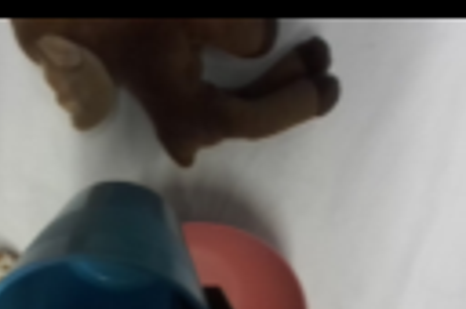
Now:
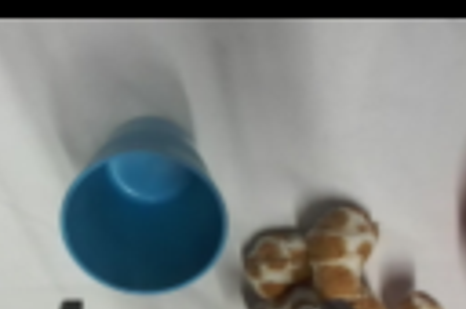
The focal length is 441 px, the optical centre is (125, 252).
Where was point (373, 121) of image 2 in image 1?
[36, 194]
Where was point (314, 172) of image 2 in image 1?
out of view
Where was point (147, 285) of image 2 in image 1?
moved
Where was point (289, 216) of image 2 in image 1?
out of view
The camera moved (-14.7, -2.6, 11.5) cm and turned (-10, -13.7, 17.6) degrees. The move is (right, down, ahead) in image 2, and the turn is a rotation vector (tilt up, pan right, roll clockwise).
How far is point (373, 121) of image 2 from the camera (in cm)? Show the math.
In image 1: (36, 194)
Lens distortion: small
With the camera's turn undone = (36, 194) rotated by (10, 13.7, -17.6) degrees = (115, 131)
Shift in x = 115 - 373 = -258 px
Pixels from centre = 115 - 125 = -10 px
Depth = (focal length * move right - pixels from centre * move ahead) / shift = (441 * (-14.7) - (-10) * 11.5) / (-258) = (-6482.7 - (-115)) / (-258) = -6367.7 / (-258) = 24.7 cm
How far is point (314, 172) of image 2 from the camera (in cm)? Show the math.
In image 1: out of view, so can't triangulate
Estimated depth: about 26.5 cm
